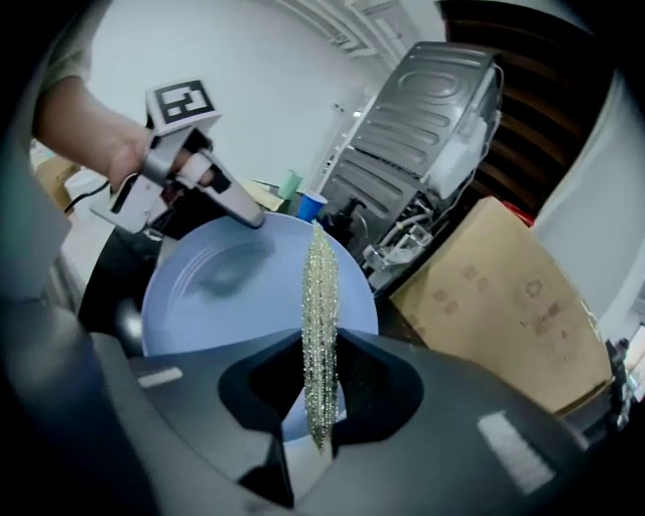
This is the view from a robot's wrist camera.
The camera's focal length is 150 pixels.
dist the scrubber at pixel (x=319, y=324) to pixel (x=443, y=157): 70 cm.
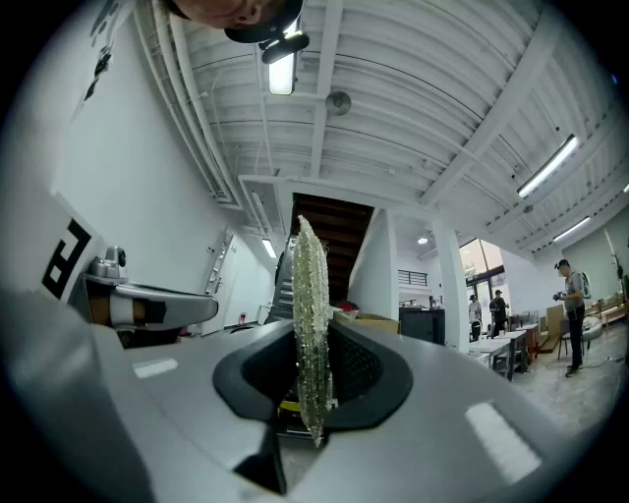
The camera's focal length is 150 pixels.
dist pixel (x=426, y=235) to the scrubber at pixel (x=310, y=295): 371 cm.
